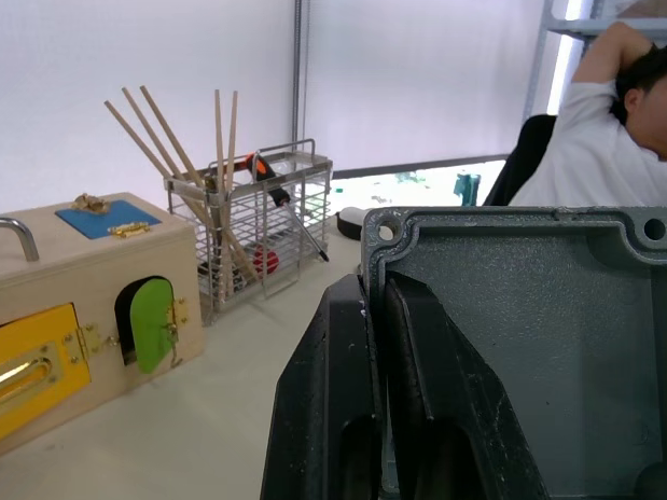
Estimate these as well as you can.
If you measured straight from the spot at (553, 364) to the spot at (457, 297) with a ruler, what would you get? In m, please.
0.031 m

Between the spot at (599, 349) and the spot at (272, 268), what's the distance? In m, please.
0.414 m

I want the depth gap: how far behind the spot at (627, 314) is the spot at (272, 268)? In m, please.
0.390 m

